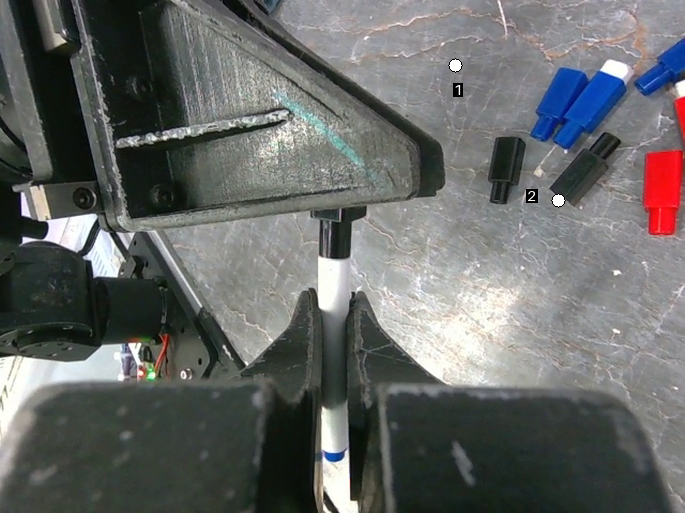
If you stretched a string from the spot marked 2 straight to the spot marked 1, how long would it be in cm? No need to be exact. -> 10 cm
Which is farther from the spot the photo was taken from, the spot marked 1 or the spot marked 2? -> the spot marked 1
